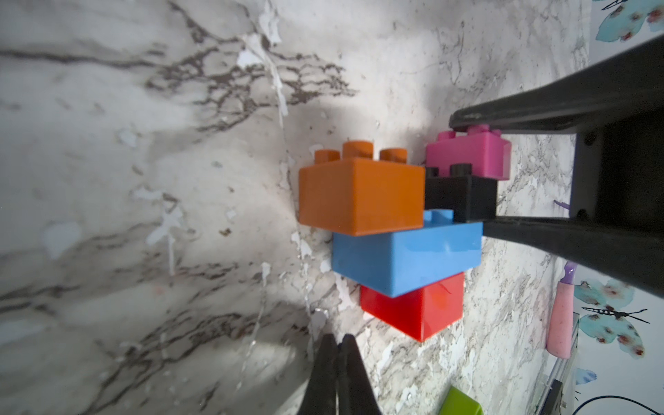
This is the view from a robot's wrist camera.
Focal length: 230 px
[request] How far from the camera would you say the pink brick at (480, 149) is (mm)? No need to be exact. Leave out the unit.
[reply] 98
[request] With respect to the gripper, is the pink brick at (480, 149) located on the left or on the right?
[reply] right
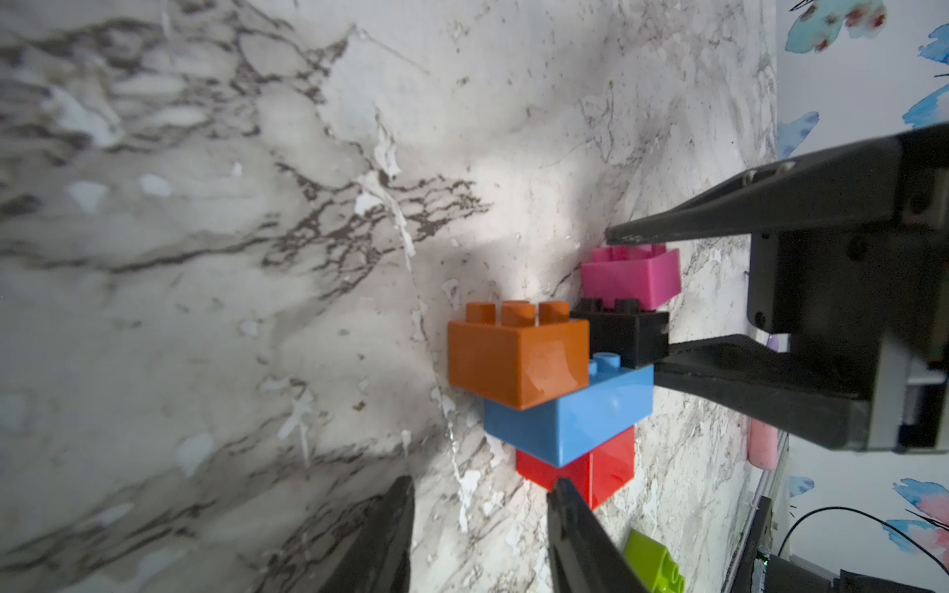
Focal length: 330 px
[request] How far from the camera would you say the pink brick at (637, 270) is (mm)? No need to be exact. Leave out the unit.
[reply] 125
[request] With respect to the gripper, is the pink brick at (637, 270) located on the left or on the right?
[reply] right
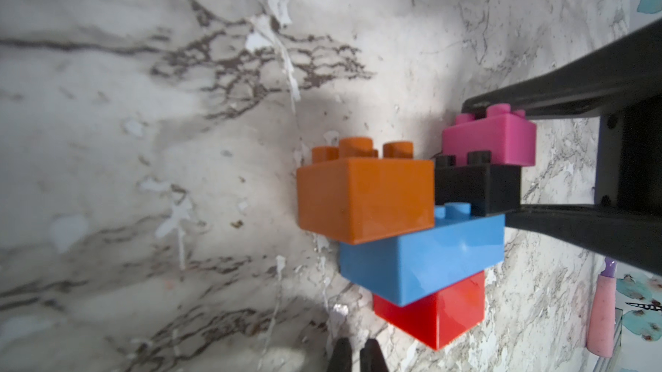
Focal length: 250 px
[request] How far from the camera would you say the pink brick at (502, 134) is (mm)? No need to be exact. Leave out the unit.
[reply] 91
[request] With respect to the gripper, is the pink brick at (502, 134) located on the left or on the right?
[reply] right
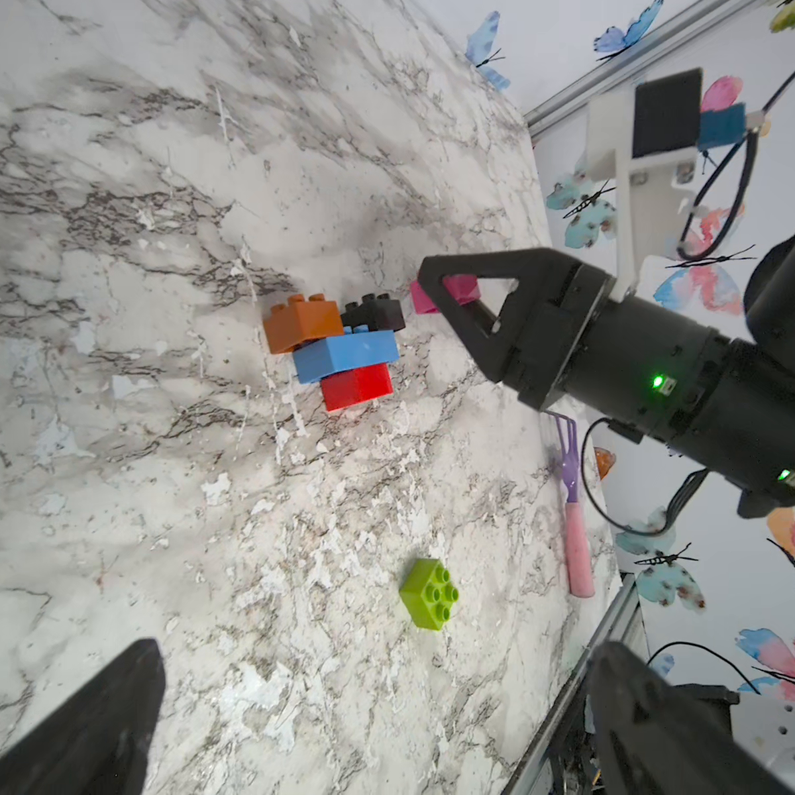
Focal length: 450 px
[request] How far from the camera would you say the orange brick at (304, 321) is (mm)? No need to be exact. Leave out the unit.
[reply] 240
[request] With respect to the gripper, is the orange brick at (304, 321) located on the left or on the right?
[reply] left
